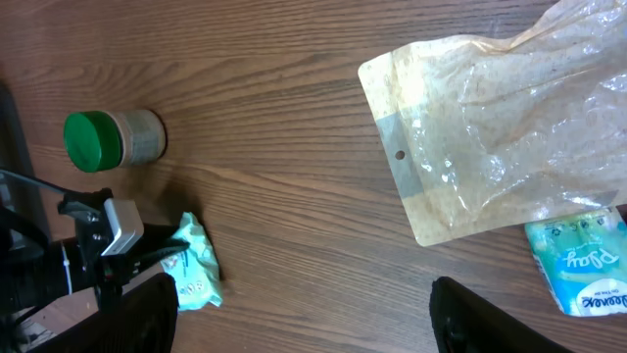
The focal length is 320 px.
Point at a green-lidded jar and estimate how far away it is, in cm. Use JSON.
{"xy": [112, 138], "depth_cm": 33.3}
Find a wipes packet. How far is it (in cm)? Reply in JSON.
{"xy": [578, 241], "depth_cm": 20.9}
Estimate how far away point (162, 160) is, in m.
0.41
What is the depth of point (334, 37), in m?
0.28
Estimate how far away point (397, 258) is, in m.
0.30
